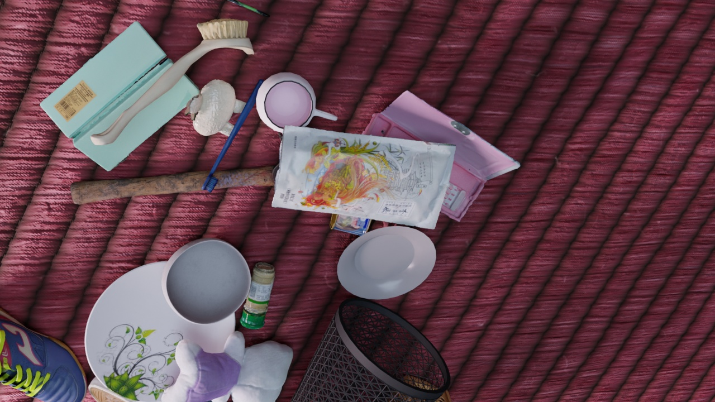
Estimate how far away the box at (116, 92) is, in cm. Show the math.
Edges: (73, 144), (170, 59)
Real size parallel to the image plane: about 18.7 cm
Size in pixels = sqrt((170 - 73)^2 + (144 - 59)^2) = 129 px
Focal length: about 510 px
Depth = focal length * real size / size in pixels = 510 * 18.7 / 129 = 73.9 cm
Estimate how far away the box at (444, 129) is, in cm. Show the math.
Edges: (394, 100), (482, 190)
Real size parallel to the image plane: about 20.8 cm
Size in pixels = sqrt((482 - 394)^2 + (190 - 100)^2) = 126 px
Depth = focal length * real size / size in pixels = 510 * 20.8 / 126 = 84.2 cm
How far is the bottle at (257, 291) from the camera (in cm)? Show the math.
Edges: (267, 263), (250, 329)
Real size parallel to the image plane: about 11.6 cm
Size in pixels = sqrt((267 - 250)^2 + (329 - 263)^2) = 68 px
Depth = focal length * real size / size in pixels = 510 * 11.6 / 68 = 87.0 cm
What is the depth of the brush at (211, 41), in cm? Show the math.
Edges: (90, 136), (247, 37)
Real size parallel to the image plane: about 25.6 cm
Size in pixels = sqrt((247 - 90)^2 + (136 - 37)^2) = 186 px
Depth = focal length * real size / size in pixels = 510 * 25.6 / 186 = 70.2 cm
